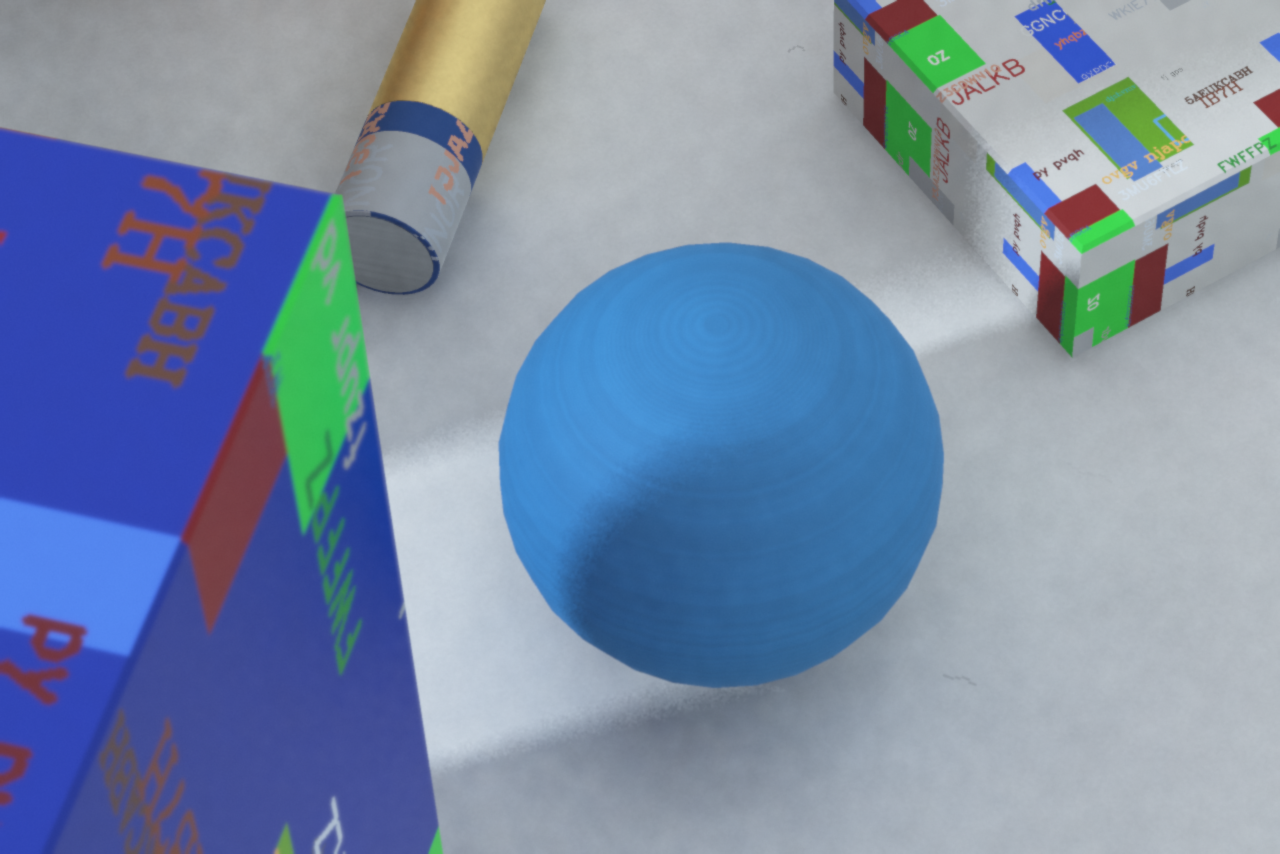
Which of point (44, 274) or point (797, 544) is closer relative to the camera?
point (44, 274)

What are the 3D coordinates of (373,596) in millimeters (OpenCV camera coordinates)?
(-33, 21, 459)

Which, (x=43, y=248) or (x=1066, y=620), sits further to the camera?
(x=1066, y=620)

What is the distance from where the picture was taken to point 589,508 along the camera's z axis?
535 mm

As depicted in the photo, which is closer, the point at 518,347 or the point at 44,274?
the point at 44,274

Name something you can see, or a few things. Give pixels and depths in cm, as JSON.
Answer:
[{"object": "ball", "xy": [721, 464], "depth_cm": 52.8}]

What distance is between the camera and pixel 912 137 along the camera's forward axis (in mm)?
629

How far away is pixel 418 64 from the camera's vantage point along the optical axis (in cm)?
63.0

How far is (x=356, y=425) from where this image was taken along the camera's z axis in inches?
17.18

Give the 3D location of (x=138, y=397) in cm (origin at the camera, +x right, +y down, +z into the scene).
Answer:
(-5.3, -0.3, 39.5)

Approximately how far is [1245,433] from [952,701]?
71mm

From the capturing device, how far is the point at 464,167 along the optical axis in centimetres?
62.4

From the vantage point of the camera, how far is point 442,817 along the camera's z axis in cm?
56.5

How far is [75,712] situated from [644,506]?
0.170 meters

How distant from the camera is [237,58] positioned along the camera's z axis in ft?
2.169

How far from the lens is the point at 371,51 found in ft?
2.168

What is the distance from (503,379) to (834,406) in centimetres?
9.6

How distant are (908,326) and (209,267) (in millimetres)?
232
